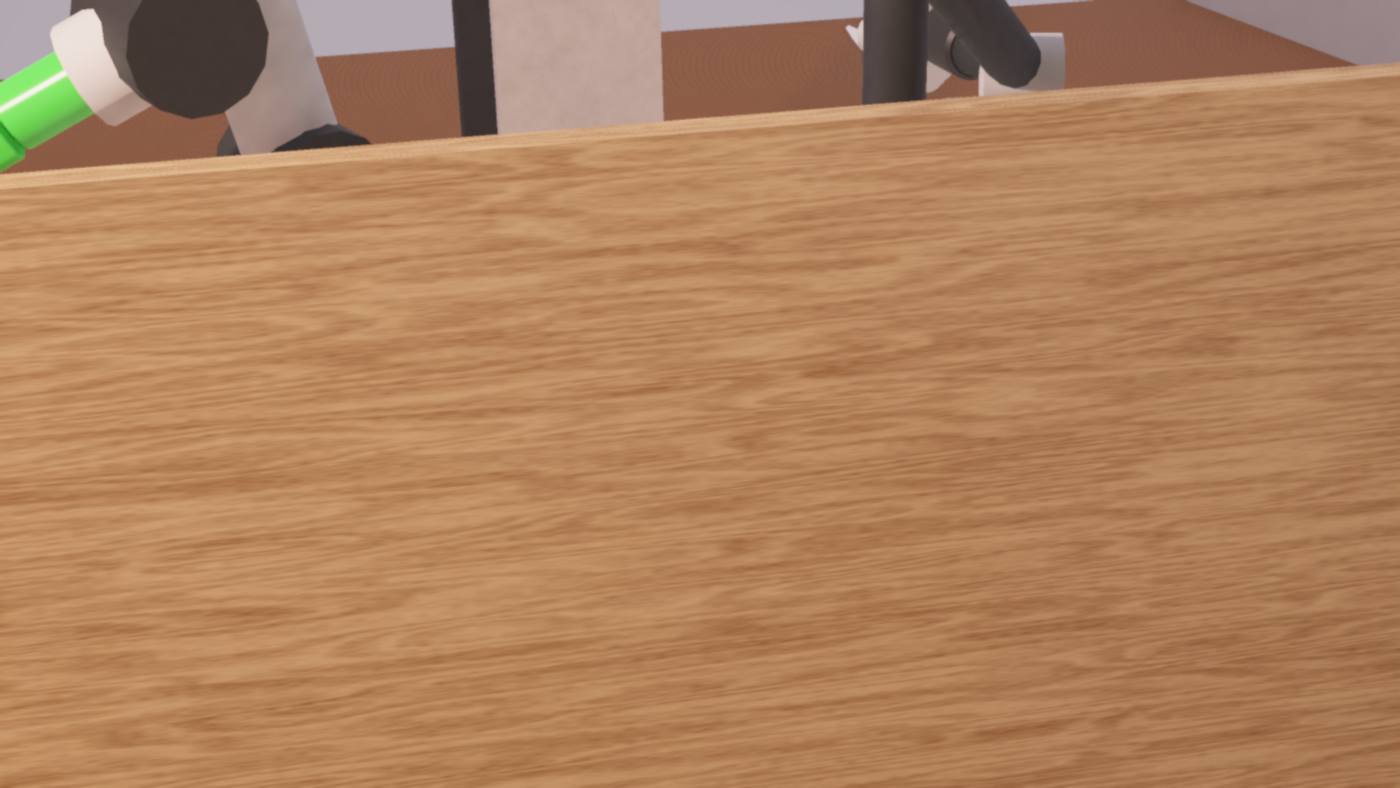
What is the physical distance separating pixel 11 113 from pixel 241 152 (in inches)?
8.91

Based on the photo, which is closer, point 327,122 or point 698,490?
point 698,490

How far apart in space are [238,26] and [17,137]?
0.590 feet

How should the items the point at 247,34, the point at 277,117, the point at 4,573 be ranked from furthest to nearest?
the point at 277,117 → the point at 247,34 → the point at 4,573

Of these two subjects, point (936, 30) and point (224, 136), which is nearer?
point (936, 30)

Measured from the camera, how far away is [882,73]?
4.067ft

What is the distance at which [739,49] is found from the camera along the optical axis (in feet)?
19.263

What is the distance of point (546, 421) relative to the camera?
0.942m

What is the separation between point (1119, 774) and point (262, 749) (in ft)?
1.480

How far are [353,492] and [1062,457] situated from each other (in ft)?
1.132

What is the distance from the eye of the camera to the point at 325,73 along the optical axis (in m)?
5.742

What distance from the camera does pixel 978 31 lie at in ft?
4.384

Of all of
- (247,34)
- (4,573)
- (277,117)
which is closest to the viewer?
(4,573)

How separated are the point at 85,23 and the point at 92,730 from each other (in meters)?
0.644

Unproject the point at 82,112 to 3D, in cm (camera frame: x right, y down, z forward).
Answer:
(-44.2, -20.1, 145.7)

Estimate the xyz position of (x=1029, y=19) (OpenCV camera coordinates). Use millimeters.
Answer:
(987, -1121, 6101)

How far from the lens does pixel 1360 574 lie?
106.9 cm

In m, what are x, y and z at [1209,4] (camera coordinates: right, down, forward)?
(1.540, -1.177, 6.157)

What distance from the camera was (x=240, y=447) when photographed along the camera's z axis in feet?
3.013

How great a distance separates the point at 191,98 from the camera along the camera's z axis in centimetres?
142.8

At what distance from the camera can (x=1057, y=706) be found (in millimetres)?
1067

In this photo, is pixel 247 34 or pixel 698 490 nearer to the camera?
pixel 698 490

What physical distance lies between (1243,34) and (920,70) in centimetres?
494.1
